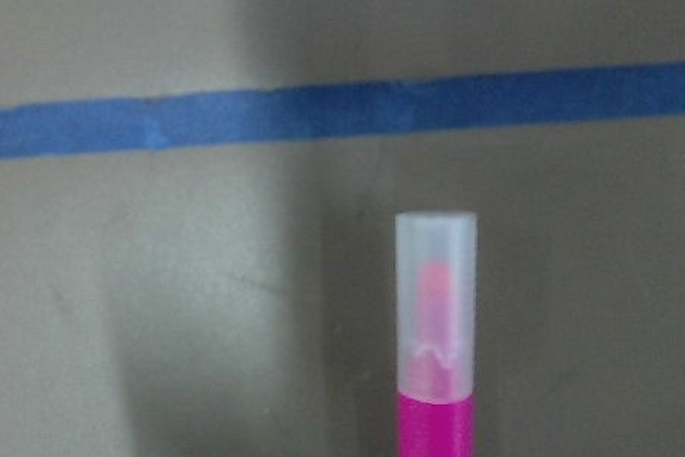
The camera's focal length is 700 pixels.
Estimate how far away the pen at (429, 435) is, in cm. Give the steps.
True size: about 1.5 cm
Edges: (398, 435), (470, 435)
Size in pixels = 470 - 398 = 72 px
Distance = focal length * true size / size in pixels = 700 * 1.5 / 72 = 14.6 cm
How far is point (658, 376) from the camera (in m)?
0.151
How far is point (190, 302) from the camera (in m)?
0.143
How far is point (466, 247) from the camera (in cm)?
13.7
